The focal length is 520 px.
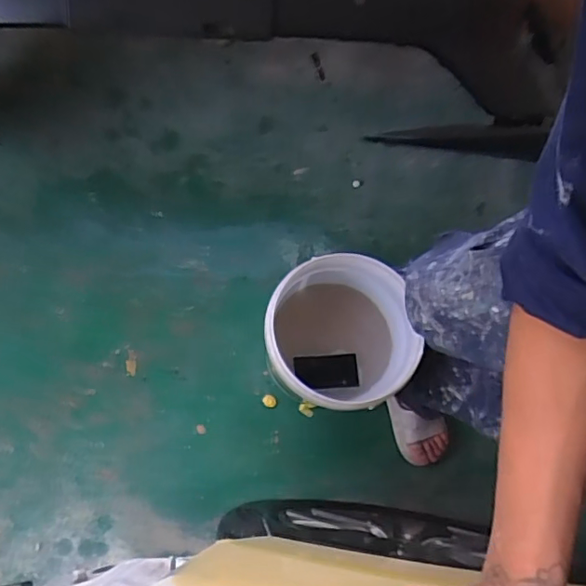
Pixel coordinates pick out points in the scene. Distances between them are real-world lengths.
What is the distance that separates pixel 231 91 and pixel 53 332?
31.07 inches

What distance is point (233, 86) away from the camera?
4.633 feet

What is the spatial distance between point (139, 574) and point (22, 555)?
755mm

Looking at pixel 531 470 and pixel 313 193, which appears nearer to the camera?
pixel 531 470

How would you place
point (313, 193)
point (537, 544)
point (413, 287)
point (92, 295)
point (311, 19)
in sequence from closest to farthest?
1. point (537, 544)
2. point (413, 287)
3. point (311, 19)
4. point (92, 295)
5. point (313, 193)

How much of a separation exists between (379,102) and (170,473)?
1.078m

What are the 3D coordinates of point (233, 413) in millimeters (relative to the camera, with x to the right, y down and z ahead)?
(-150, 293, 1254)

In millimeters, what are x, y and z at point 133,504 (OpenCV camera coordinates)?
(-373, 492, 1165)

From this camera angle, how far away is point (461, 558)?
0.823 m

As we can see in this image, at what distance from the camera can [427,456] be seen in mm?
1234

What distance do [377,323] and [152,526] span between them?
2.254ft

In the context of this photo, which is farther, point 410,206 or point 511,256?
point 410,206

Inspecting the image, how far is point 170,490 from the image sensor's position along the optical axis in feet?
3.899

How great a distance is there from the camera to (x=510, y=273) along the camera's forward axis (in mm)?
399

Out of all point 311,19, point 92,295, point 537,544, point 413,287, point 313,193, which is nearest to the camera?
point 537,544

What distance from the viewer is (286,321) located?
1137 mm

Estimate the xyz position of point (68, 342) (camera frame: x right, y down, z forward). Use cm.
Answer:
(-55.3, 12.2, 121.8)

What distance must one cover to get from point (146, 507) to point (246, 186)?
2.719 feet

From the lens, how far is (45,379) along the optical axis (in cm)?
119.1

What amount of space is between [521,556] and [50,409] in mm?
1105

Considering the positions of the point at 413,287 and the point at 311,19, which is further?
the point at 311,19

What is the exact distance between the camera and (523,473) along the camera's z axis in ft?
1.241

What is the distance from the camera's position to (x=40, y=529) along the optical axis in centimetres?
111.3
